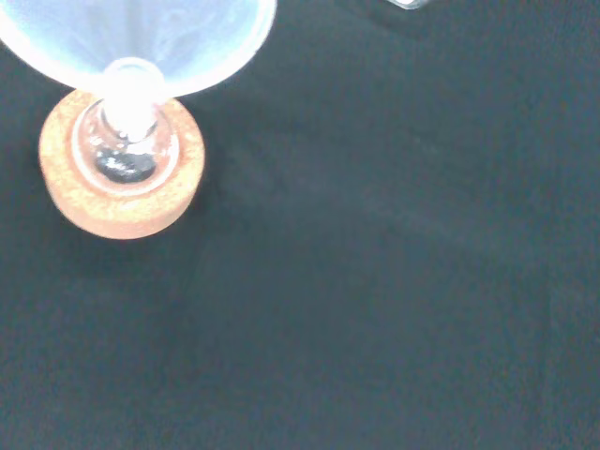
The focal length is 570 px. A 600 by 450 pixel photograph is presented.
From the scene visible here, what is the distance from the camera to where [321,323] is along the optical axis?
326mm

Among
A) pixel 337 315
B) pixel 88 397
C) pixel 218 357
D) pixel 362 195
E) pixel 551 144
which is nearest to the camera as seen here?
pixel 88 397

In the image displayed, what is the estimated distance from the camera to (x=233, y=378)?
0.995 feet

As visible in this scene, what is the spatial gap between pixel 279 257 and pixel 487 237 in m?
0.143

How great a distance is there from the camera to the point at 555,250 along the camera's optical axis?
391 millimetres

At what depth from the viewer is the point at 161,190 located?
0.290 metres

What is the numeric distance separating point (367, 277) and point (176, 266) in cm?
11.3

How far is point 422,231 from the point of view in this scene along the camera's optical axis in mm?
364

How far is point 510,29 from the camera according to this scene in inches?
17.17

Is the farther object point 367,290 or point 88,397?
point 367,290

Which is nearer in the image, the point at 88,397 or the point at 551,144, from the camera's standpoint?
the point at 88,397

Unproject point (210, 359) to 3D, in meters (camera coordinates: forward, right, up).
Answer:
(0.302, -0.049, -0.071)

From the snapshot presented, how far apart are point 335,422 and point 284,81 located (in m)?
0.208

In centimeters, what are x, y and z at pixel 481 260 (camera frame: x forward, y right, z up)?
(37.1, 11.5, -2.2)

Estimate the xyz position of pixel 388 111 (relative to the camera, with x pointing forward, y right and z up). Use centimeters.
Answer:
(38.2, 5.7, 7.7)

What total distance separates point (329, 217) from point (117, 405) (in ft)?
0.511

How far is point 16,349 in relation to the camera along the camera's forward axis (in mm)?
277

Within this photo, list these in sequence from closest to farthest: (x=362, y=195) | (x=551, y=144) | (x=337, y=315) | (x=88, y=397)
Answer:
(x=88, y=397) < (x=337, y=315) < (x=362, y=195) < (x=551, y=144)

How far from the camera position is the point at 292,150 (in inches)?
13.85

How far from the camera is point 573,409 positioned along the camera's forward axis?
360mm

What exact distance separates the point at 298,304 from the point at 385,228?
0.249 feet

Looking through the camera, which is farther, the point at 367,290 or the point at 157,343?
the point at 367,290

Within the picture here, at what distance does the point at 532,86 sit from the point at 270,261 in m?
0.245
